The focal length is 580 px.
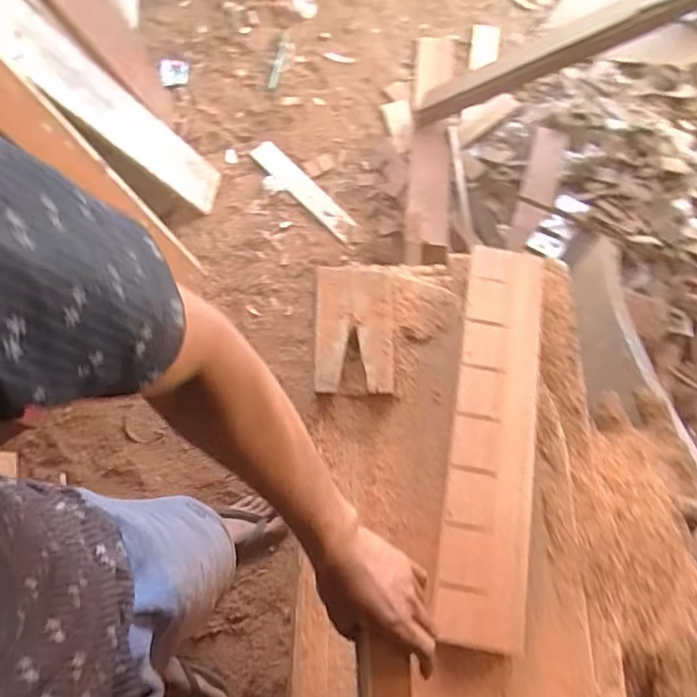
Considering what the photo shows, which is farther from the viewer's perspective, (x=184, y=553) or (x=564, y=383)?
(x=564, y=383)

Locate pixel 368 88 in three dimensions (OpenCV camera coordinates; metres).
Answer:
(0.065, -0.846, 1.863)

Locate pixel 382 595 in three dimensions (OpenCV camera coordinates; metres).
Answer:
(0.031, 0.221, 0.527)

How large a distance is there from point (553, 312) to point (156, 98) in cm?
144.9

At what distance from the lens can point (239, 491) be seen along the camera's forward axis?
4.676 ft

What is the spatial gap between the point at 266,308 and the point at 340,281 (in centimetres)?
72.4

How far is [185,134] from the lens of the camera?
180.4cm

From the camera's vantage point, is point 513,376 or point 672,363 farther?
point 672,363

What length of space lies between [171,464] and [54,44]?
3.256ft

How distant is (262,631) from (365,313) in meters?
0.802

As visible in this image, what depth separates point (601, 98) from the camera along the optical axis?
186.8cm

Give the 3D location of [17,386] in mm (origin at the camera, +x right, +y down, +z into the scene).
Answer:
(-125, 14, 222)

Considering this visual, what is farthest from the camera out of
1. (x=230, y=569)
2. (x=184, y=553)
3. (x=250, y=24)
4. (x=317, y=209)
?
(x=250, y=24)

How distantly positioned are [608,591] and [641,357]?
1.997ft

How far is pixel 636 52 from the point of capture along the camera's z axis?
6.655ft

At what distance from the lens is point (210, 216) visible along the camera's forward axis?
168.6 centimetres

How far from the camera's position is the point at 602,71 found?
190.0 cm

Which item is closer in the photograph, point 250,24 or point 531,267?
point 531,267

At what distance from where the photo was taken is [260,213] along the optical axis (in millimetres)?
1700

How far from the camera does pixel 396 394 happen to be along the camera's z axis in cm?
87.3

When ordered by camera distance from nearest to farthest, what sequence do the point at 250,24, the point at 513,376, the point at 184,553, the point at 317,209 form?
the point at 184,553, the point at 513,376, the point at 317,209, the point at 250,24

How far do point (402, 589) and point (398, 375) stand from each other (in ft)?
1.275

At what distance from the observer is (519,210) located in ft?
5.319
